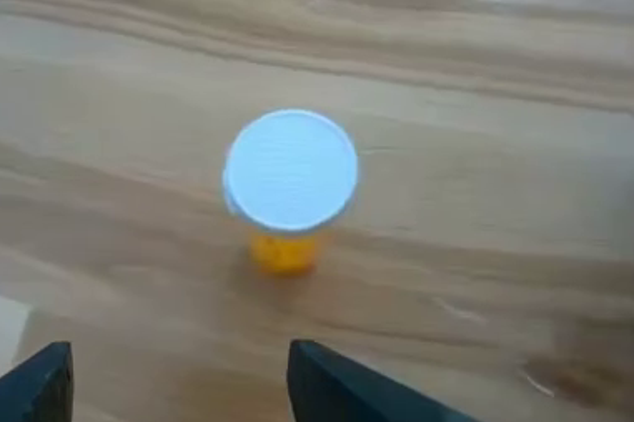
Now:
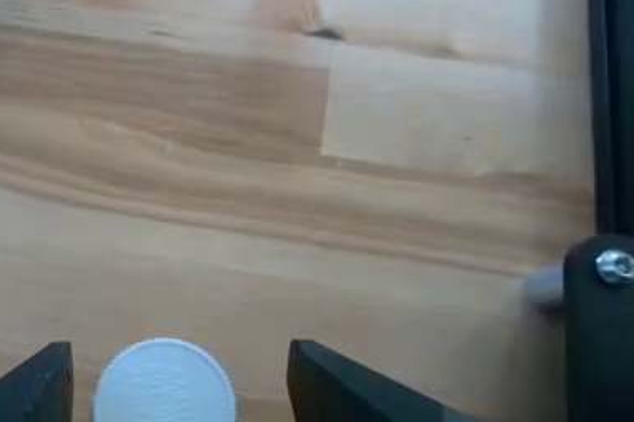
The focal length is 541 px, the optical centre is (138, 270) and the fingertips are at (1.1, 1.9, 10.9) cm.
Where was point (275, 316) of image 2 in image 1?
[418, 163]
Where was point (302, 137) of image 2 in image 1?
out of view
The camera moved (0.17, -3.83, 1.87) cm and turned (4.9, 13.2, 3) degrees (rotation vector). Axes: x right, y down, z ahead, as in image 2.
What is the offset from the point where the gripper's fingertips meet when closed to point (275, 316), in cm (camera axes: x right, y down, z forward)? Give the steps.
Match in image 1: (418, 163)
Lens distortion: small
Without the rotation = (418, 163) rotated by (-4.9, -13.2, -3) degrees = (268, 207)
Disparity in y = 207 - 316 = -109 px
Pixels from centre = 207 - 270 = -63 px
Depth = (focal length * move down - pixels from centre * move ahead) / disparity = (541 * (-3.83) - (-63) * 1.87) / (-109) = (-2072.03 - (-117.81)) / (-109) = -1954.22 / (-109) = 17.9 cm
Right of the camera = (x - centre x) * depth / focal length = (275 - 138) * 17.9 / 541 = 4.5 cm
Down from the camera = (y - centre y) * depth / focal length = (316 - 270) * 17.9 / 541 = 1.5 cm
From the fingertips = (right, down, depth) - fingertips = (4.5, 1.5, 17.9) - (1.1, 1.9, 10.9) = (3.4, -0.4, 7.0) cm
Between the fingers? no
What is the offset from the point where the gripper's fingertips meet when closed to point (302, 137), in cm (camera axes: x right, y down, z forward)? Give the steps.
Match in image 1: out of view, so can't triangulate
Estimated depth: about 19.1 cm
Right of the camera = (x - centre x) * depth / focal length = (302 - 138) * 19.1 / 541 = 5.8 cm
Down from the camera = (y - centre y) * depth / focal length = (137 - 270) * 19.1 / 541 = -4.7 cm
From the fingertips = (right, down, depth) - fingertips = (5.8, -4.7, 19.1) - (1.1, 1.9, 10.9) = (4.7, -6.6, 8.2) cm
Between the fingers? no
